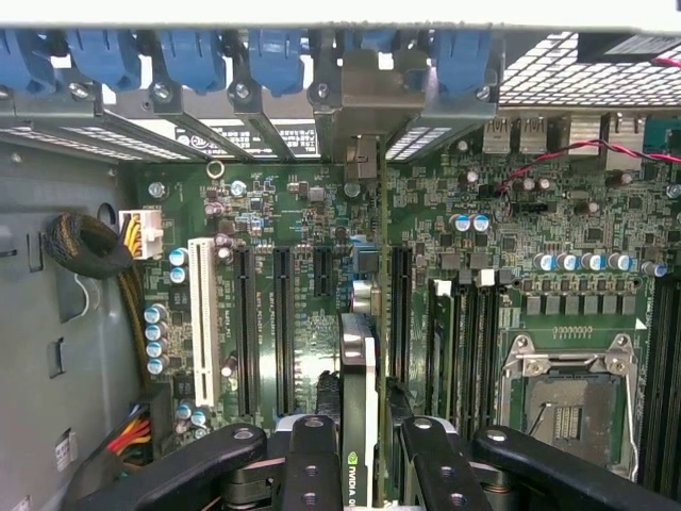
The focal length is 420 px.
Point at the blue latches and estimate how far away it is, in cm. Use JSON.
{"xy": [278, 60], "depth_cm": 9.2}
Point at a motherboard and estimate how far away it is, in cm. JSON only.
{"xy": [532, 212], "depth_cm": 21.3}
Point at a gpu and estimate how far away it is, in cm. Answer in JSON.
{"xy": [360, 373], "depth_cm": 13.6}
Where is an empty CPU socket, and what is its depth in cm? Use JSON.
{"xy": [564, 405], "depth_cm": 23.1}
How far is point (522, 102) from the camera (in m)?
0.177
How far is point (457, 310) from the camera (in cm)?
22.1
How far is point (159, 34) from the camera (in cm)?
9.8
